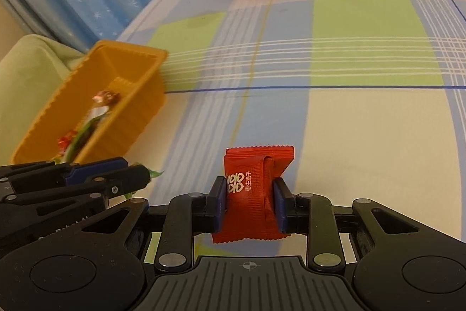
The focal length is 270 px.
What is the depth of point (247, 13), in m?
0.400
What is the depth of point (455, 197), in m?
0.160
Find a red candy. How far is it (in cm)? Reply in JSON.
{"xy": [254, 187], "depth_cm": 13.2}
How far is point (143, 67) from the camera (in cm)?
33.5
